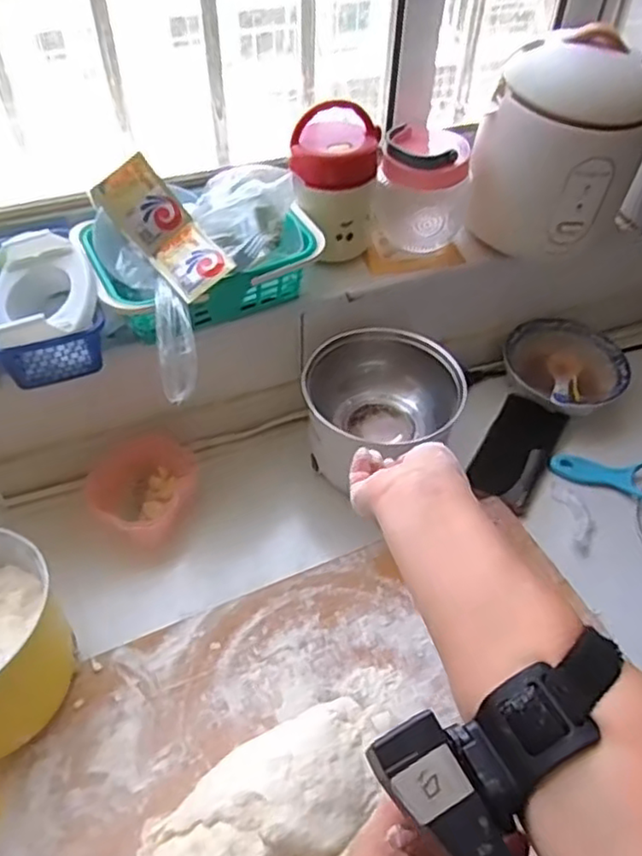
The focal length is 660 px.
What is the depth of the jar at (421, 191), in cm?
76.5
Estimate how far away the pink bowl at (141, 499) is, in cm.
72.6
